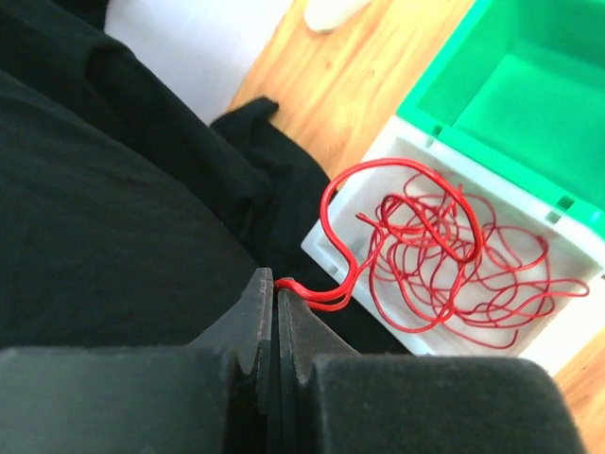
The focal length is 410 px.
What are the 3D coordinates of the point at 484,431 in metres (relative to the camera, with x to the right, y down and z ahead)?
(0.014, 0.016, 0.031)

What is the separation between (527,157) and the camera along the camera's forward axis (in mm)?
320

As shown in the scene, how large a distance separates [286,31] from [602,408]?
1.469ft

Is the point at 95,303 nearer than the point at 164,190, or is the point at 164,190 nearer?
the point at 95,303

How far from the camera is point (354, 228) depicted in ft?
1.099

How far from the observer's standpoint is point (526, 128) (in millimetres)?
324

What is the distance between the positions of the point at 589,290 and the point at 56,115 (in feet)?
1.084

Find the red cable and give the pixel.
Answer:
[439, 246]

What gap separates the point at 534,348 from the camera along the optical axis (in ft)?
0.869

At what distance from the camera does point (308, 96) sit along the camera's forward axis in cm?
43.8

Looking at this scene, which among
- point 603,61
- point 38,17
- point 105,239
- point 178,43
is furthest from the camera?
point 178,43

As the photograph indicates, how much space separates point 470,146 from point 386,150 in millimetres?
57

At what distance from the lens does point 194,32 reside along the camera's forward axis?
0.415 metres

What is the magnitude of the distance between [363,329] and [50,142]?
0.257 m

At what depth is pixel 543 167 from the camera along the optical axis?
31.3cm

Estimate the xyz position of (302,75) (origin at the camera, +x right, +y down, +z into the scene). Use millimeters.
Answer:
(0, -165, 446)

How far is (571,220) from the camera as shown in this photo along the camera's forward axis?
23.4 cm

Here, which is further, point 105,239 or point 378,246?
point 378,246
